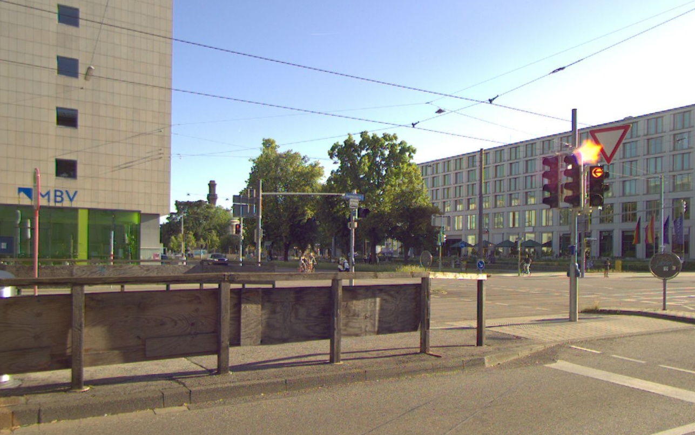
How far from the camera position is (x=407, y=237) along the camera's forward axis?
61.1 meters

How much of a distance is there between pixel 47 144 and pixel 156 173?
23.4 feet

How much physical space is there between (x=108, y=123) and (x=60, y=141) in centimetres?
338

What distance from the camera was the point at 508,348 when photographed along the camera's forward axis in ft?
25.2

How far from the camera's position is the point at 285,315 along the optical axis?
6.15 m

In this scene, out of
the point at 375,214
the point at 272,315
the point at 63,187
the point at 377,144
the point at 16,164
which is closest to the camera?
the point at 272,315

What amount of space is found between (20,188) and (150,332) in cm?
3057

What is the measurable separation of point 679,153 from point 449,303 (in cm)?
8079

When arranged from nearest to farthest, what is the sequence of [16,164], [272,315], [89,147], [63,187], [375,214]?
[272,315] → [63,187] → [16,164] → [89,147] → [375,214]

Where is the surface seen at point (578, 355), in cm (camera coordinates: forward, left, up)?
(763, -331, -191)

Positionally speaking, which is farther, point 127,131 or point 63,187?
point 127,131

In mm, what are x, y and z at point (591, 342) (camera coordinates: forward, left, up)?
(8504, -3889, -1929)

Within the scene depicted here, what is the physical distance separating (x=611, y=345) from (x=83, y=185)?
35567mm

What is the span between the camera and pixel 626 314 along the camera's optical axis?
11952 millimetres

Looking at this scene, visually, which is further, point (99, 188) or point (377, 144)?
point (377, 144)

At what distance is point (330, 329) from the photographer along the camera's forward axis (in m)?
6.40

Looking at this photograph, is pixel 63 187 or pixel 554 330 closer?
pixel 554 330

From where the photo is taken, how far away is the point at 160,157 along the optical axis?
38795 mm

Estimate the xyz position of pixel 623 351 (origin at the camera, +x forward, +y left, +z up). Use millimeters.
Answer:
(8114, -4201, -1961)

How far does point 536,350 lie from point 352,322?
3083 millimetres

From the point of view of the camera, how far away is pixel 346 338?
8124 mm

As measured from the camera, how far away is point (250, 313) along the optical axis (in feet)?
19.3

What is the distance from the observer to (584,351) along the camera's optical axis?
26.2 feet
